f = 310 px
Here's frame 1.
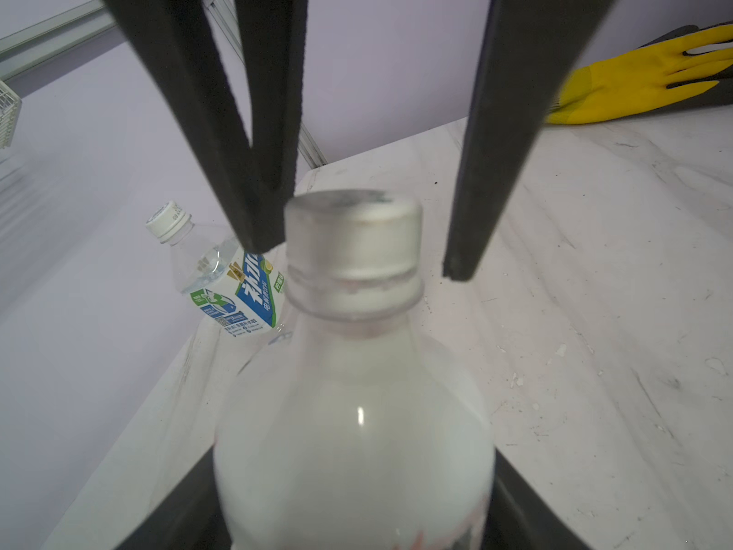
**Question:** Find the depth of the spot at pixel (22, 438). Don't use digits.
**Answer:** Fifteen inches.

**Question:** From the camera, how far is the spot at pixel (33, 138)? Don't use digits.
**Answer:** Fifteen inches.

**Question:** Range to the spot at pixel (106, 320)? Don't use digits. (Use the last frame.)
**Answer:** Seventeen inches.

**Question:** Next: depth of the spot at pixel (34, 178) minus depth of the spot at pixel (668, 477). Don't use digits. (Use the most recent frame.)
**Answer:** Nine inches.

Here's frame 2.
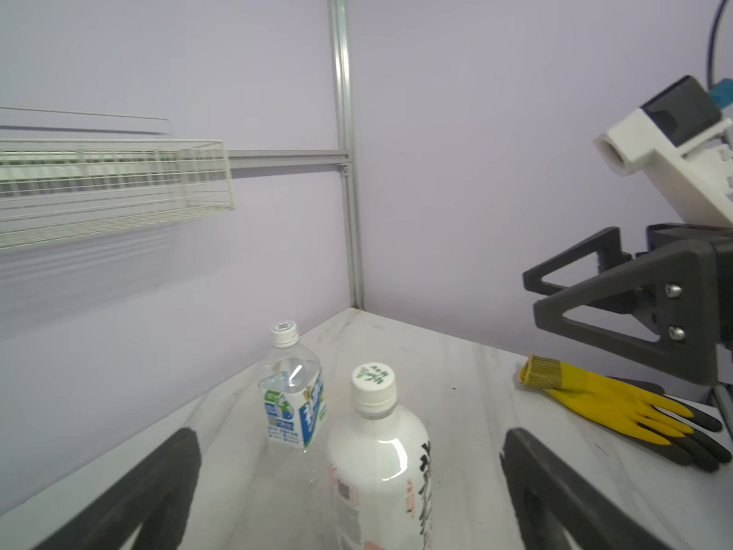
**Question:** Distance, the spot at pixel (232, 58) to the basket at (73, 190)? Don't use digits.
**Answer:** Thirteen inches.

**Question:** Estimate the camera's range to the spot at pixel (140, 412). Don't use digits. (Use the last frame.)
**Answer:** Twenty inches.

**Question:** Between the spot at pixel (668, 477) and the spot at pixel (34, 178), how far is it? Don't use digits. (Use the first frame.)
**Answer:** Twenty-six inches.

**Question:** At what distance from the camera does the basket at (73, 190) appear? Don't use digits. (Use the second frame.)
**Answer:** Fifteen inches.

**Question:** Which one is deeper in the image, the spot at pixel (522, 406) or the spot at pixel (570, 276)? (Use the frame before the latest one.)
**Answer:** The spot at pixel (570, 276).

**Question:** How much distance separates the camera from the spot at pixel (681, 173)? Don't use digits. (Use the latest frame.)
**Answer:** Seven inches.

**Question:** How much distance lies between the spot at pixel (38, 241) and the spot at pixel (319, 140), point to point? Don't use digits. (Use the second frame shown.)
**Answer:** Twenty-one inches.

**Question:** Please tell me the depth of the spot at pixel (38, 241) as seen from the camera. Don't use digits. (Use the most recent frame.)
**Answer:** Fourteen inches.

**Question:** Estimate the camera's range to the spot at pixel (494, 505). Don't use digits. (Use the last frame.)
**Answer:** Fourteen inches.

